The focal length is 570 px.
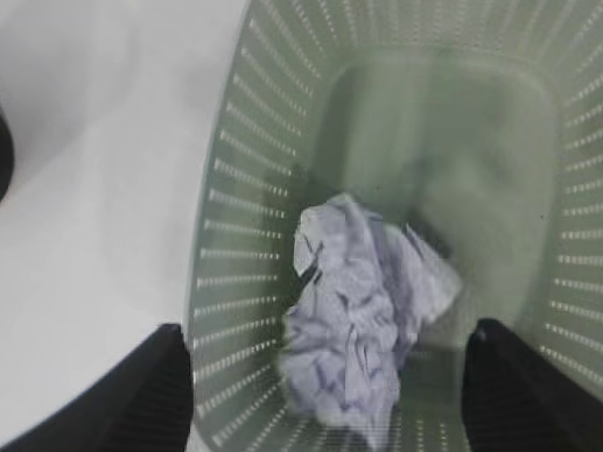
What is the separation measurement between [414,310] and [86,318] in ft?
0.599

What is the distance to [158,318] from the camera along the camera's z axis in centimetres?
30.9

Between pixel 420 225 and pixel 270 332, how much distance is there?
90 mm

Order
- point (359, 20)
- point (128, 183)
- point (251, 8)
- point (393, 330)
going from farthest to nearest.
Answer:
point (128, 183) → point (359, 20) → point (393, 330) → point (251, 8)

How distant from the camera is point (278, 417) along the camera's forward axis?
0.243 meters

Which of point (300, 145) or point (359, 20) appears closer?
point (359, 20)

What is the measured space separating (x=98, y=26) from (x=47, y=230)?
4.62 inches

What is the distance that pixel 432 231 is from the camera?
0.280 metres

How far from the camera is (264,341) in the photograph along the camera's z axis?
0.265 meters

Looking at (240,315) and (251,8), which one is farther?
(240,315)

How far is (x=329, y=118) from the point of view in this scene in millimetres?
291

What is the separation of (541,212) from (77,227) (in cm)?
24.3

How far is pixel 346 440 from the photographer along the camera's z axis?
0.771ft

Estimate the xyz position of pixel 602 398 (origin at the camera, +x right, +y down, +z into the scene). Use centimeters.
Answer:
(10.4, 6.0, 19.7)

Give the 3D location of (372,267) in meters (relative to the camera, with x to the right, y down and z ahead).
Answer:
(0.030, 0.018, 0.242)

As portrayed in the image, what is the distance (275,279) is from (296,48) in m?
0.109

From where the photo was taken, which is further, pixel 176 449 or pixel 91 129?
pixel 91 129

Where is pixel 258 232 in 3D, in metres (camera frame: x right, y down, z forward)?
(-0.020, 0.003, 0.261)

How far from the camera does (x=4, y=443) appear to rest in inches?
12.71

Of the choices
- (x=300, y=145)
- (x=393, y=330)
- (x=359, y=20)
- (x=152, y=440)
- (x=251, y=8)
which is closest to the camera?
(x=152, y=440)

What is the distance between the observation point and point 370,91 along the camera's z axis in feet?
0.948

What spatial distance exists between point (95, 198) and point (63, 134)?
0.041m

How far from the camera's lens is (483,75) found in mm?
277
